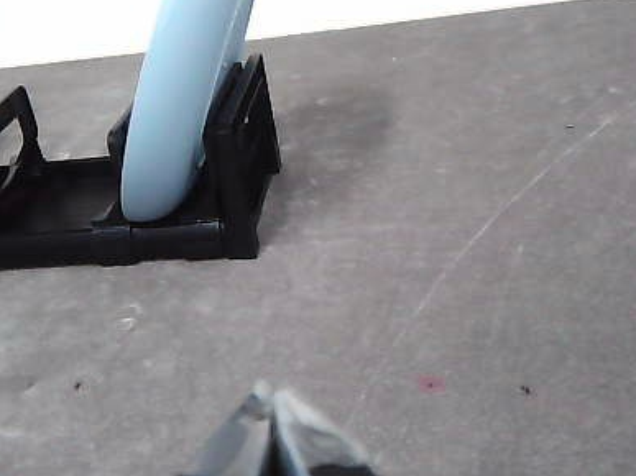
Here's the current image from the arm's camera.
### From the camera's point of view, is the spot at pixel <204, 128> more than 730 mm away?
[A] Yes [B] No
[B]

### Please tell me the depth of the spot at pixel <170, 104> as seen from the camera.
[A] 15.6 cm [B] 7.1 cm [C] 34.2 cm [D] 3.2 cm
[C]

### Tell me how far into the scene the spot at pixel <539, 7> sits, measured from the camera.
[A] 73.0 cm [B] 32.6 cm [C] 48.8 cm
[A]

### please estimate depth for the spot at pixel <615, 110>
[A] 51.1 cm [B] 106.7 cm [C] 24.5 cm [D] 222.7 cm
[A]

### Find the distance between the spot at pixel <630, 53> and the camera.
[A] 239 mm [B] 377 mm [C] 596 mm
[C]

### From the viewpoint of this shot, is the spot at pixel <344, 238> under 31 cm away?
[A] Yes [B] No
[B]

